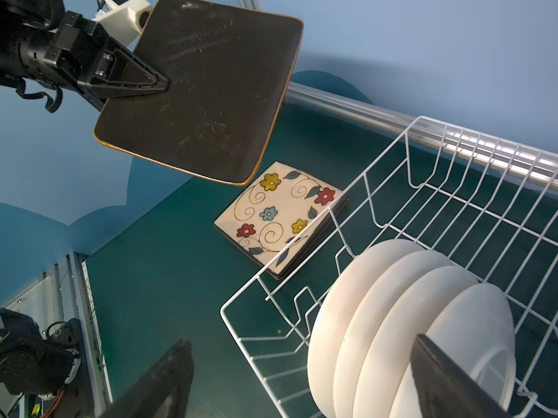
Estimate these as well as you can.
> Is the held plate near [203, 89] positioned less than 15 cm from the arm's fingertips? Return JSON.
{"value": false}
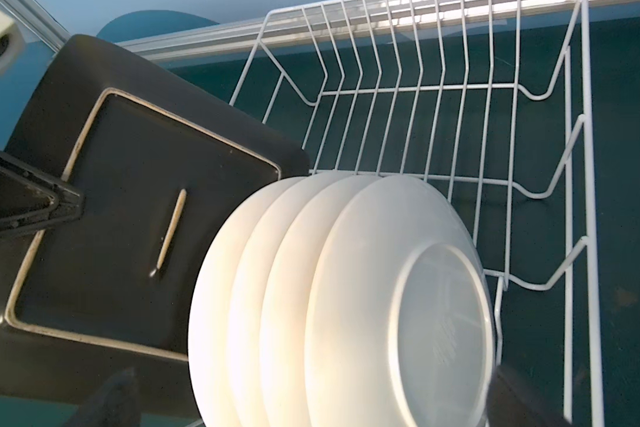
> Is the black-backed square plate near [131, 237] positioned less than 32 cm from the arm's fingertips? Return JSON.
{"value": true}
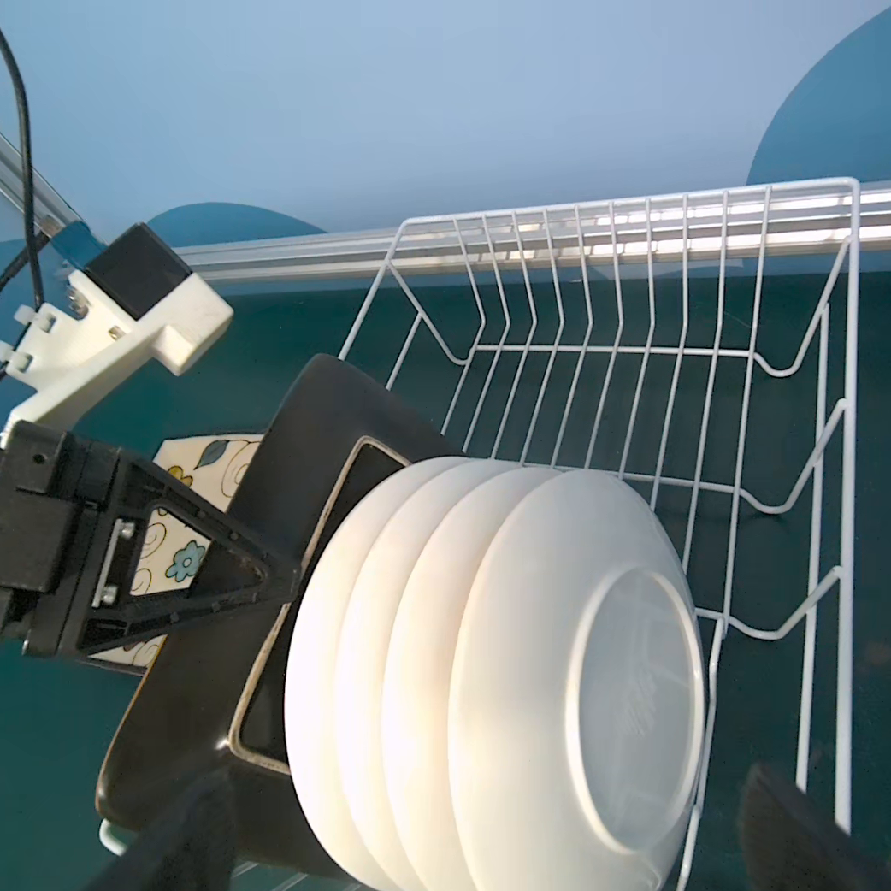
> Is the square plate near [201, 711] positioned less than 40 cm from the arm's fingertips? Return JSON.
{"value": true}
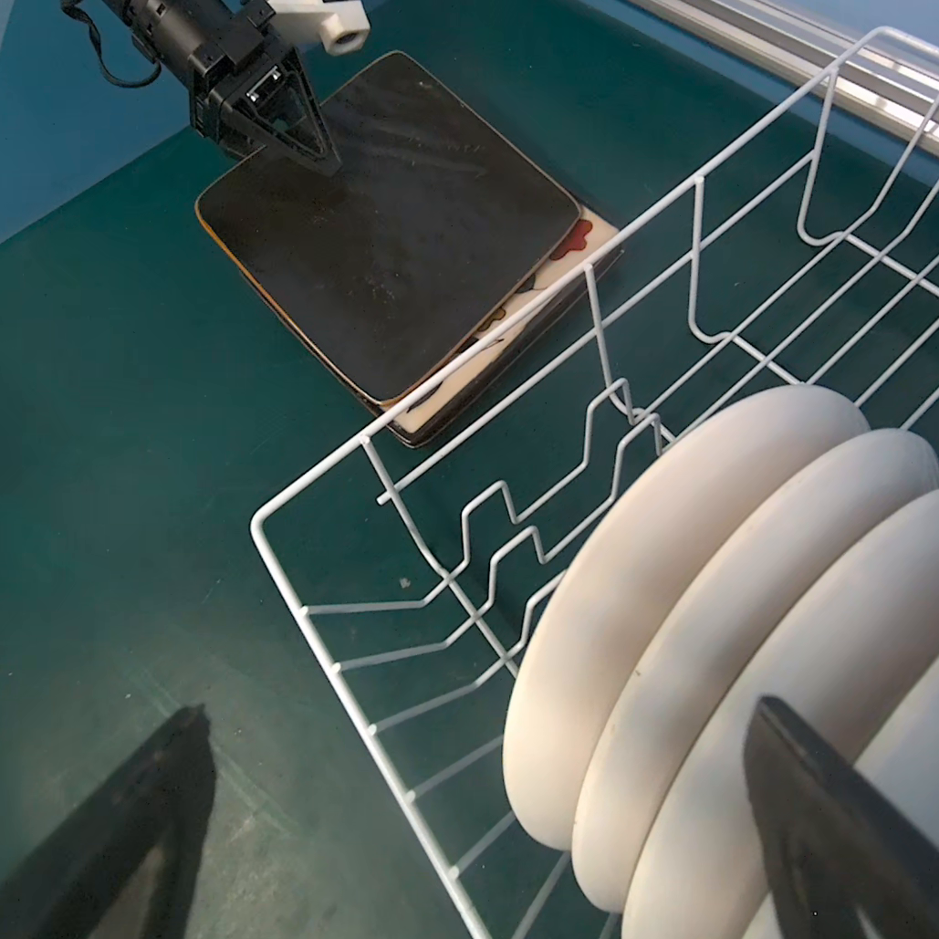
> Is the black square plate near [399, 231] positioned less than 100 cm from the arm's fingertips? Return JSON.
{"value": true}
